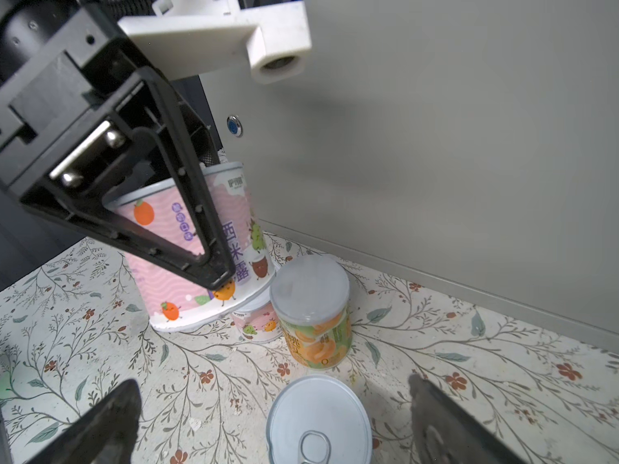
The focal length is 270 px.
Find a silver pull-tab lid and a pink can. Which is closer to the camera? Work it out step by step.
Silver pull-tab lid: at (314, 442), depth ≈ 19.0 cm
Pink can: at (181, 304), depth ≈ 12.6 cm
Compare the depths: 12.6 < 19.0
Answer: pink can
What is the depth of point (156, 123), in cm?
9.9
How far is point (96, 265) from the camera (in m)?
0.518
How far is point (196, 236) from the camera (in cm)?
12.1
